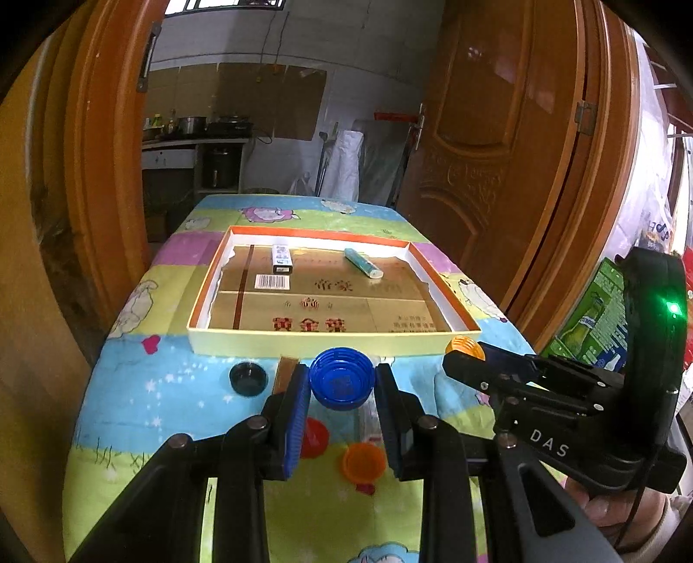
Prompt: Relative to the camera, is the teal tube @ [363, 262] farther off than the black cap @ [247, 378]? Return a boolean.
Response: true

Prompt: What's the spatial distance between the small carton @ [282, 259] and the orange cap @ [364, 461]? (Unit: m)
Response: 0.263 meters

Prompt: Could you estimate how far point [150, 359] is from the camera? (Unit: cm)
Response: 19.1 centimeters

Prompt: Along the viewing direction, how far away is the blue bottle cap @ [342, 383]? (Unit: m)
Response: 0.118 meters

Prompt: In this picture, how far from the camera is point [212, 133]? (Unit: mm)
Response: 1295 millimeters

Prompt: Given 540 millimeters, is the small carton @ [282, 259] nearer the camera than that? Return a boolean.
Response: true

